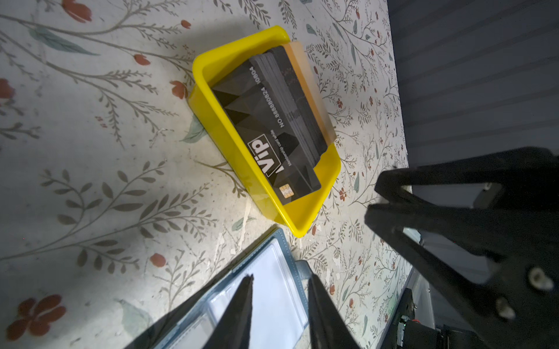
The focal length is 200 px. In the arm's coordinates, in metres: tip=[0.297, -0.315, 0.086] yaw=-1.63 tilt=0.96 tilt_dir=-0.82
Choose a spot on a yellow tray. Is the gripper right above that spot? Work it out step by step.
Yellow tray: at (216, 63)
Spot straight below the gripper: (213, 260)
Offset right in the picture ≈ -0.026 m
Offset up in the picture ≈ 0.113 m
Picture right, in the arm's axes = (cos(yaw), sin(yaw)) = (cos(-1.63), sin(-1.63)) = (-0.059, -0.998)
Picture up, in the arm's axes = (-sin(yaw), cos(yaw)) = (0.998, -0.059)
Move = offset right · picture right + offset up · picture up = -0.026 · (-0.059, -0.998) + 0.113 · (0.998, -0.059) = (0.114, 0.019) m
Goal = tip + move = (0.297, -0.315) + (0.114, 0.019) = (0.411, -0.296) m
Length of the move = √(0.114² + 0.019²) = 0.116 m
Lined up (within 0.02 m)? 0.116 ≥ 0.02, so no
